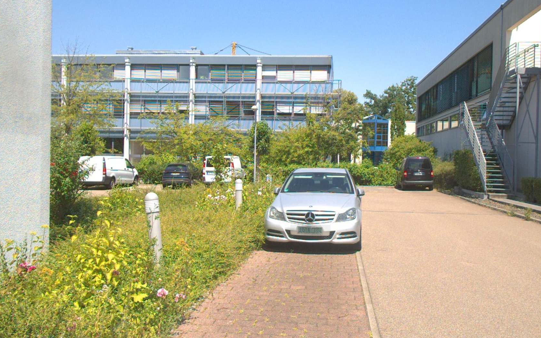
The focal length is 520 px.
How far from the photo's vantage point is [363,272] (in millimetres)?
7580

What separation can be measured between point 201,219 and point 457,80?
33.4 meters

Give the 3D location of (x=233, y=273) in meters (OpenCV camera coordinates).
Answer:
(-0.51, 1.41, 7.37)

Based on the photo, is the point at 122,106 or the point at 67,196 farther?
the point at 122,106

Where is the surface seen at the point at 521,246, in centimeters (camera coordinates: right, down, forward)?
(492, 145, 1013)

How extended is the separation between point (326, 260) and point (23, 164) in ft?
19.4

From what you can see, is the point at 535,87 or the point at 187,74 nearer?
the point at 535,87

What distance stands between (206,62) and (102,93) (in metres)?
9.71

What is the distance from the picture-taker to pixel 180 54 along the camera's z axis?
5453cm

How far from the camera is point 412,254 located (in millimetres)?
9096

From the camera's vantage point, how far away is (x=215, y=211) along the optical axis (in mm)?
10346

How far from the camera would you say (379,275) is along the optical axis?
7.26 m

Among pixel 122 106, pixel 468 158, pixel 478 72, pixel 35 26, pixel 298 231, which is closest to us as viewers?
pixel 298 231

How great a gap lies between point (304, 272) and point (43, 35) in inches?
274

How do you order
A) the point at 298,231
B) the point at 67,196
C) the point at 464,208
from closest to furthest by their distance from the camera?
the point at 298,231 → the point at 67,196 → the point at 464,208

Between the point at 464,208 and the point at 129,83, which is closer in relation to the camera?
the point at 464,208

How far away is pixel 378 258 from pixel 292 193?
7.78 ft

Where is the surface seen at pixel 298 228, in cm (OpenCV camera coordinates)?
(48, 99, 904)

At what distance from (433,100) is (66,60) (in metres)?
31.7

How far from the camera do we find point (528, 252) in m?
9.46

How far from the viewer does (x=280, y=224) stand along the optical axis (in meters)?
9.17

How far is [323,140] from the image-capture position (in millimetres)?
34643

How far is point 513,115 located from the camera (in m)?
25.2
